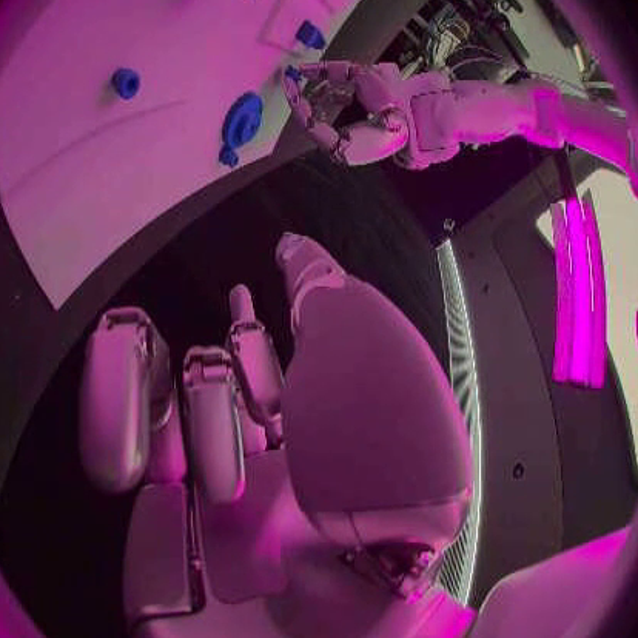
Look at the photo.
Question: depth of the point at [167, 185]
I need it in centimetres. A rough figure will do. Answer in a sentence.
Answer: The point at [167, 185] sits 16cm from the camera.

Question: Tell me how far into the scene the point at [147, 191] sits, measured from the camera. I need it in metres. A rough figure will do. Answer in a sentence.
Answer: The point at [147, 191] appears at a camera distance of 0.14m.

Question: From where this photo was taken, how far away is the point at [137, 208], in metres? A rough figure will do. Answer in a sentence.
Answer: The point at [137, 208] is at a depth of 0.14m.

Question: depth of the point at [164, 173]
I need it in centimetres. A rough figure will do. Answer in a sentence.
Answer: Seen from the camera, the point at [164, 173] lies at a depth of 15cm.

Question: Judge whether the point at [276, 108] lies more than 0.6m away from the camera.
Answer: No

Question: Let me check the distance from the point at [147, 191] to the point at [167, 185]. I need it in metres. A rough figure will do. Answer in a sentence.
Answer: The point at [147, 191] and the point at [167, 185] sit about 0.03m from each other.

